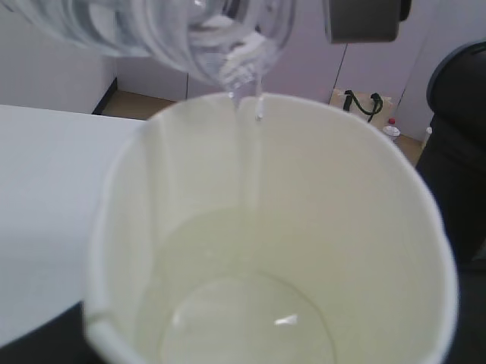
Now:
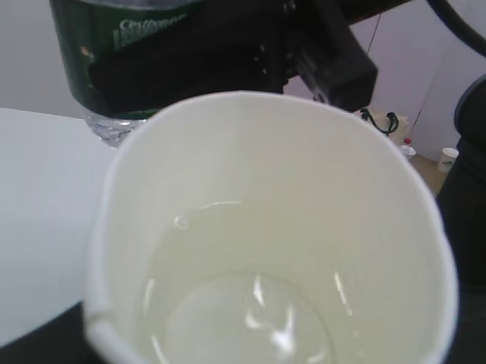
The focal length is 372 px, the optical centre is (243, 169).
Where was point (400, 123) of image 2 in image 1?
[384, 104]
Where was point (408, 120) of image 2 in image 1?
[392, 100]
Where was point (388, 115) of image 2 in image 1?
[372, 96]
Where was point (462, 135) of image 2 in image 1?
[435, 112]
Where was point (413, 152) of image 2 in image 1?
[397, 132]
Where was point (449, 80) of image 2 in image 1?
[432, 58]
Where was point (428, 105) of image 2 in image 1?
[412, 84]
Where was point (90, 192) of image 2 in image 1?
[56, 185]
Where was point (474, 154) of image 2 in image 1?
[448, 131]
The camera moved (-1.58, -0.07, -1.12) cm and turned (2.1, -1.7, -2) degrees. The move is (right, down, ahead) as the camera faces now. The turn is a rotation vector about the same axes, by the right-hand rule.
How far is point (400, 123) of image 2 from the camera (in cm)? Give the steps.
Match in image 1: (384, 104)
Lens distortion: small
With the camera's turn undone = (384, 104) rotated by (-2.1, 1.7, 2) degrees = (398, 122)
Shift in x = 398 - 400 = -2 px, too small to triangulate
Depth by eye ~ 211.0 cm
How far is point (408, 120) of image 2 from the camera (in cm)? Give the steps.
Match in image 1: (392, 100)
Lens distortion: small
With the camera's turn undone = (392, 100) rotated by (-2.1, 1.7, 2) degrees = (406, 119)
Shift in x = 406 - 408 = -2 px, too small to triangulate
Depth by eye ~ 214.5 cm
